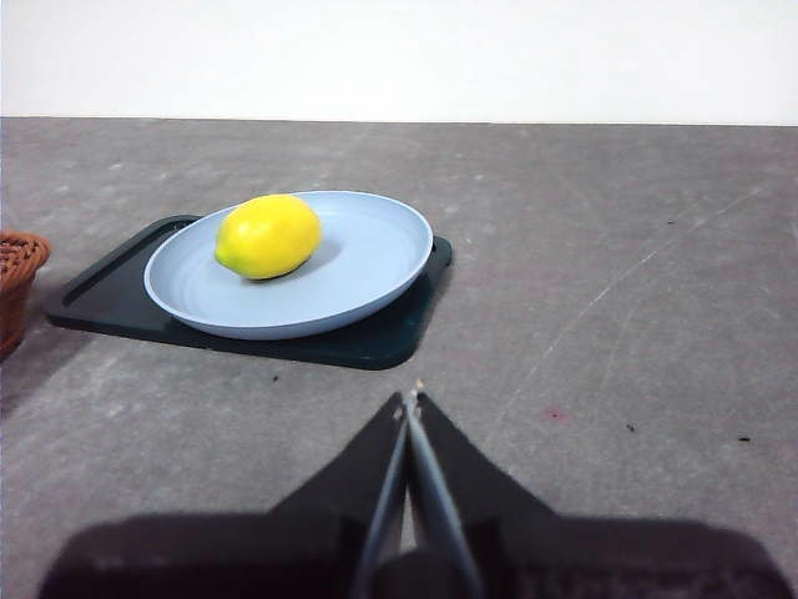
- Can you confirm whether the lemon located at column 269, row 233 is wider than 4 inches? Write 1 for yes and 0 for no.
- 0
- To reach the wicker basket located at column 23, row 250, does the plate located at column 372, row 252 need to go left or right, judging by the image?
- Left.
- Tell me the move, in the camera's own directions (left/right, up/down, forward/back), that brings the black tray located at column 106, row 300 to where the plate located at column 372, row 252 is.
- 7.4 inches right / 1.4 inches up / 1.0 inches forward.
